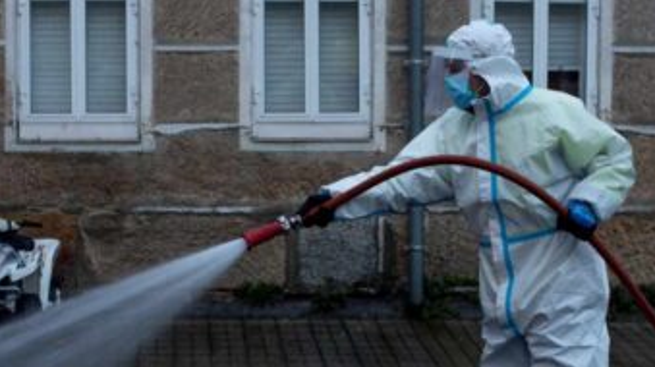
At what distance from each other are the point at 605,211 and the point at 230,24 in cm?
637

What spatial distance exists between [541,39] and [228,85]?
6.89 feet

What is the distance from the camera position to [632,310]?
12.7 meters

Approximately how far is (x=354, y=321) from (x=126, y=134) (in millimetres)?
1935

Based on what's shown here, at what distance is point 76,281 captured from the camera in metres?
12.7

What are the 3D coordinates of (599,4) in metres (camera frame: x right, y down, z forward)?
(1.80, -1.18, 12.93)

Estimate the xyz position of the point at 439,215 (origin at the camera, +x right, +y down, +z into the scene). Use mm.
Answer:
(741, 211, 12867)

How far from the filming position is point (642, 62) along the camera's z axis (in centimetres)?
1295

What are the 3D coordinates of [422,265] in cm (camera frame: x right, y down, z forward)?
(62, 54, 1272)

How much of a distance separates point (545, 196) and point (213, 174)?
6.34 metres

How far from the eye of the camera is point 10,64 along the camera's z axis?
1272cm

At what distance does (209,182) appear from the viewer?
12761 millimetres

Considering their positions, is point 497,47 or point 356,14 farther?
point 356,14

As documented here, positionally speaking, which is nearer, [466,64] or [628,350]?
[466,64]

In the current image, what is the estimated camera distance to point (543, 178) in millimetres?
6851

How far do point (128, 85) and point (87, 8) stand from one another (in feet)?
1.92

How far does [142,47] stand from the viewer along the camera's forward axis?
12738 mm

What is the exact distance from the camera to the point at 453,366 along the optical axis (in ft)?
36.4

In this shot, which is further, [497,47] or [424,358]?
[424,358]

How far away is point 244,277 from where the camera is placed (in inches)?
501

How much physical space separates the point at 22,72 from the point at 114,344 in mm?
3278
